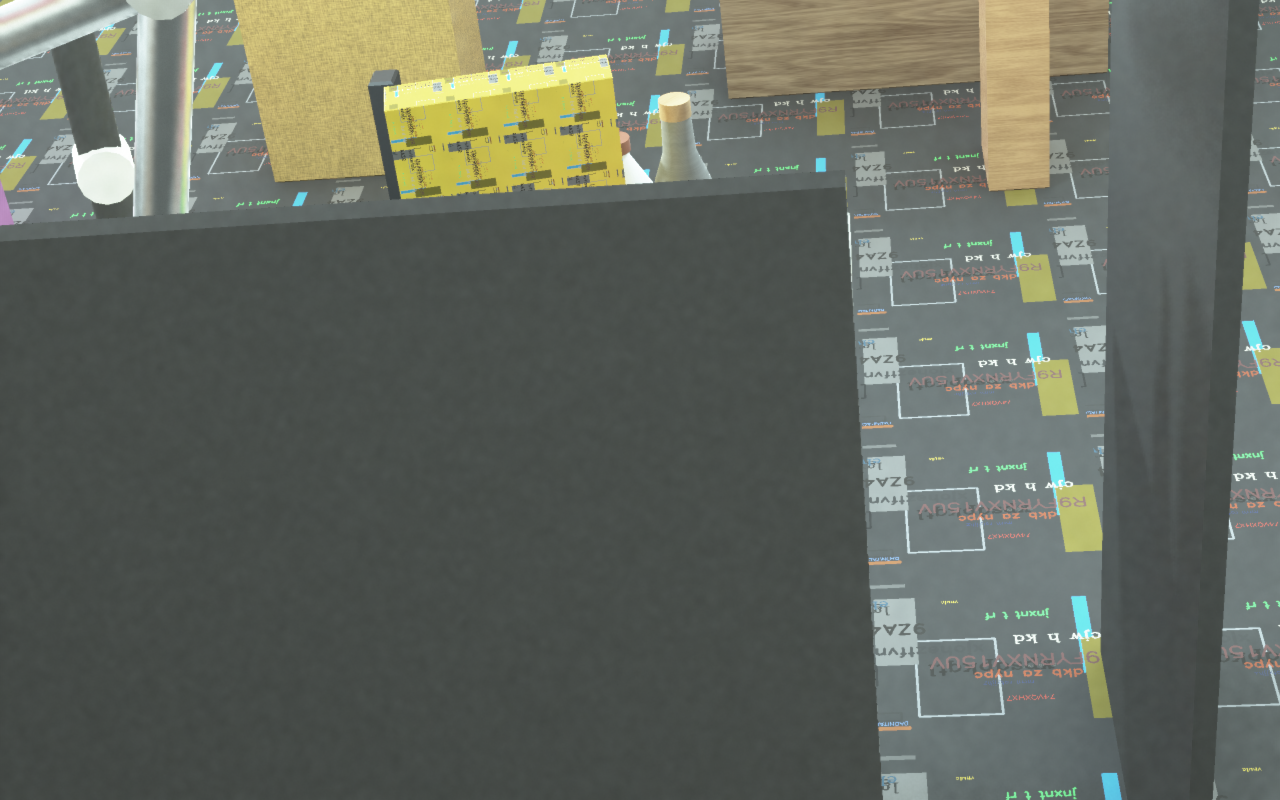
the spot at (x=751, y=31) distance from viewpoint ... 385 cm
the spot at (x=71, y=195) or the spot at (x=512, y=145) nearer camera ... the spot at (x=512, y=145)
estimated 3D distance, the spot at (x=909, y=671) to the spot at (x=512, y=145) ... 97 cm
